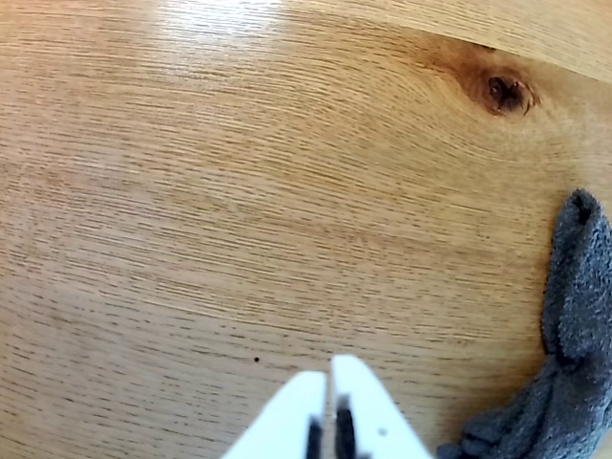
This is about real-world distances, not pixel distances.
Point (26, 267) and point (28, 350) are 38 millimetres apart.
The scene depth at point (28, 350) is 104 millimetres.
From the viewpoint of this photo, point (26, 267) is 106 millimetres away.
